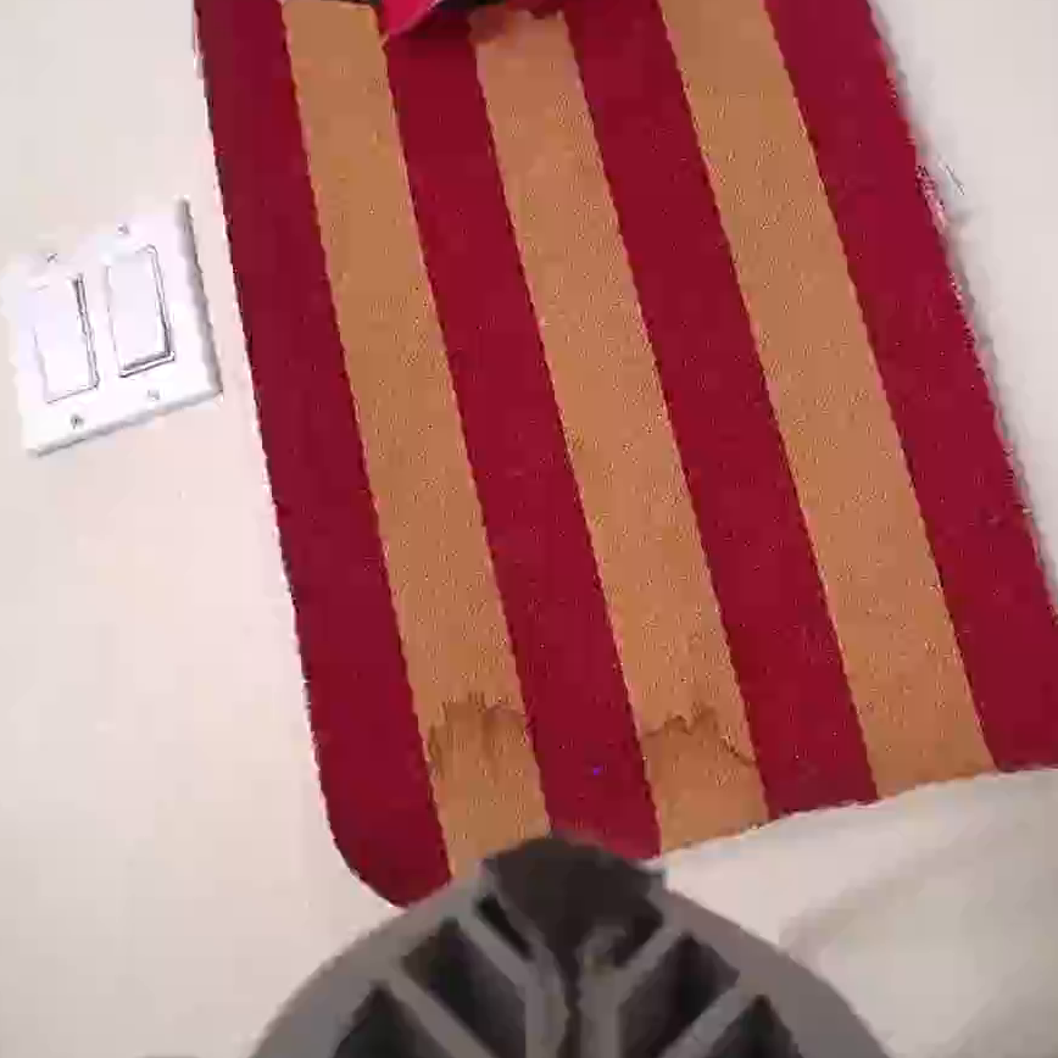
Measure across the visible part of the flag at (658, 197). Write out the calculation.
Actual span ≈ 34.1 cm
Edges: (238, 289), (912, 142)
Apparent span = √((912 − 238)² + (289 − 142)²) = 690 px
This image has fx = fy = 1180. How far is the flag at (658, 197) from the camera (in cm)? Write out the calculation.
Depth = focal length × actual span ÷ apparent span = 1180 × 34.1 ÷ 690 = 58.3 cm
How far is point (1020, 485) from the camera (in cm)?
52.7
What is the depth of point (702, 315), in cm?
56.1
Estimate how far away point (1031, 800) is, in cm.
51.1
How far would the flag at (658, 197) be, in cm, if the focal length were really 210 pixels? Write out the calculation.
Depth = focal length × actual span ÷ apparent span = 210 × 34.1 ÷ 690 = 10.4 cm
